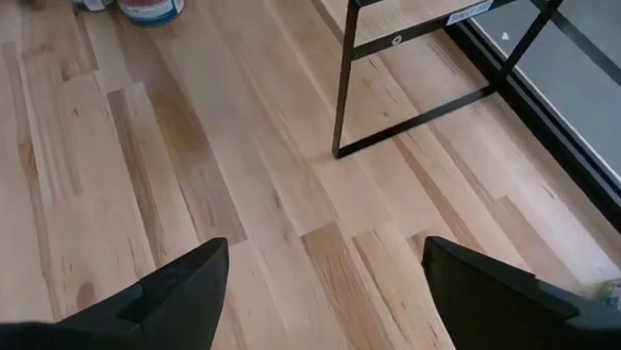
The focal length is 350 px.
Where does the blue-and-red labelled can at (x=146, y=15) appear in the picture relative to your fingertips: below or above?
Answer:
above
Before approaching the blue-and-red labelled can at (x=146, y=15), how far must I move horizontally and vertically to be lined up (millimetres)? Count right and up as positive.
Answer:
(-200, +111)
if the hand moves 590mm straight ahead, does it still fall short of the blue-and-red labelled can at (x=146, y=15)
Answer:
no
